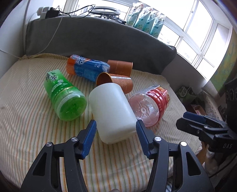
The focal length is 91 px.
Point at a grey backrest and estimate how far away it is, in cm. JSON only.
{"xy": [104, 37], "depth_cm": 32.6}
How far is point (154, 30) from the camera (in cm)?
45.6
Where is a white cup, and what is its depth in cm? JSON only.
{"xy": [112, 113], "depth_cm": 13.1}
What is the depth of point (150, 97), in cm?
16.3
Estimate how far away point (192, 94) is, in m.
0.649
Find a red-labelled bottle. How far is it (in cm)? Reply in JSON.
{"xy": [149, 103], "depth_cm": 16.9}
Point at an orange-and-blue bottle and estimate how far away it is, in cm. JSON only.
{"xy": [87, 69], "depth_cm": 22.8}
